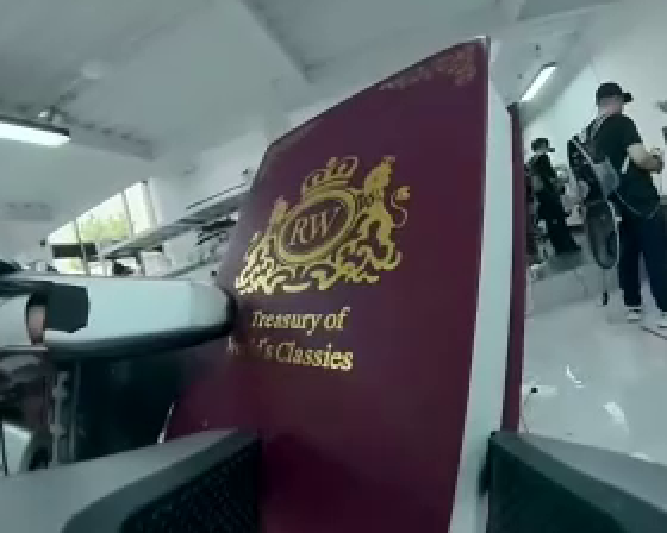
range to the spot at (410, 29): 2.95m
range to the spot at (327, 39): 2.84m
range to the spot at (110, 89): 2.57m
